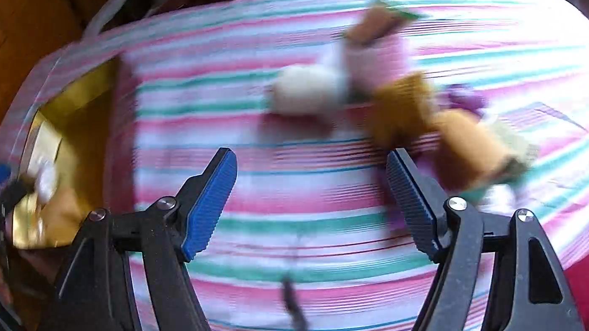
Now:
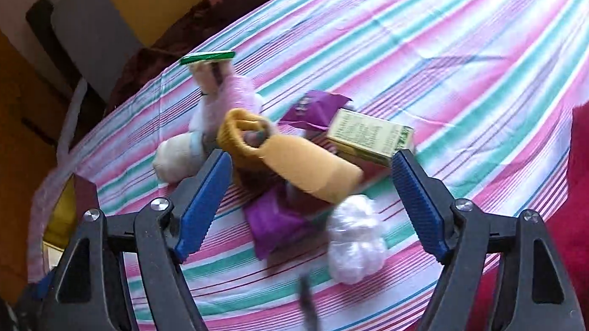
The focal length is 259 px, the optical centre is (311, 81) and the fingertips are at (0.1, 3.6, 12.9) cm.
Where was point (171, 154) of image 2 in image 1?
[304, 82]
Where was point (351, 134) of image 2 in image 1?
[498, 133]
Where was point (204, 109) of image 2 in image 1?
[347, 53]
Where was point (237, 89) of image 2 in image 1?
[402, 50]
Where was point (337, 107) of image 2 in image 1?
[479, 107]
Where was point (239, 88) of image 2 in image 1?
[403, 50]
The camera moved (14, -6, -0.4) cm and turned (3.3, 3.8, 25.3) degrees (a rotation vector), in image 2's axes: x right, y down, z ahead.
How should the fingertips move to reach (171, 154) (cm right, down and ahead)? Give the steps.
In image 1: (304, 82)
Lens distortion: too large to triangulate
Depth by eye ≈ 25.6 cm
Right of the camera ≈ -16.0 cm
Down from the camera ≈ 8.4 cm
From the fingertips = (right, down, depth) − fingertips = (-16.0, 8.4, 25.6) − (0.1, 3.6, 12.9) = (-16.1, 4.8, 12.7) cm
Would closing now pinch that exact spot? no
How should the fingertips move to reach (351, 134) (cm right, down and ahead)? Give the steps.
In image 1: (498, 133)
Lens distortion: too large to triangulate
Depth by eye ≈ 21.1 cm
Right of the camera = (x − centre x) × depth / focal length = (351 − 311) × 21.1 / 259 = 3.3 cm
Down from the camera = (y − centre y) × depth / focal length = (134 − 81) × 21.1 / 259 = 4.3 cm
From the fingertips = (right, down, depth) − fingertips = (3.3, 4.3, 21.1) − (0.1, 3.6, 12.9) = (3.2, 0.7, 8.2) cm
Would closing now pinch that exact spot? no
